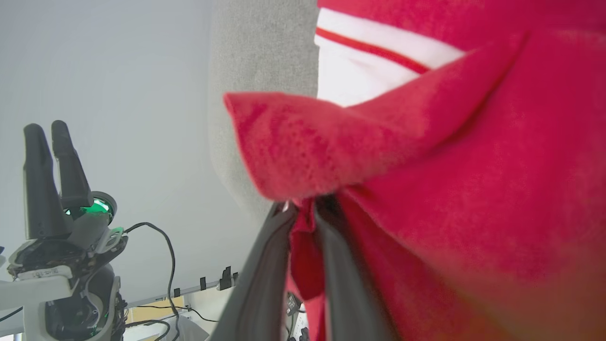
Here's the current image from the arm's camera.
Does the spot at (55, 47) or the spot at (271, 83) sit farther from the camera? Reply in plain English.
Checking the spot at (55, 47) against the spot at (271, 83), the farther from the camera turns out to be the spot at (55, 47).

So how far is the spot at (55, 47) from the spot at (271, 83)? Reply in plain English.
The spot at (55, 47) and the spot at (271, 83) are 56.0 centimetres apart.

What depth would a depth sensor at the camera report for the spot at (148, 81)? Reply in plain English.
As far as I can tell, the spot at (148, 81) is 54.7 centimetres from the camera.

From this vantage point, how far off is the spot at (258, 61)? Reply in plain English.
As far as I can tell, the spot at (258, 61) is 22.9 centimetres from the camera.

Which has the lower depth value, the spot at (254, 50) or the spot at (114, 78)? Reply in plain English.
Between the spot at (254, 50) and the spot at (114, 78), the one closer to the camera is the spot at (254, 50).

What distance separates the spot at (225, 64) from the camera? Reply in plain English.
As far as I can tell, the spot at (225, 64) is 32.2 centimetres from the camera.

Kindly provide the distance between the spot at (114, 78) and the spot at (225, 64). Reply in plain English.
Going straight from the spot at (114, 78) to the spot at (225, 64) covers 38.7 centimetres.

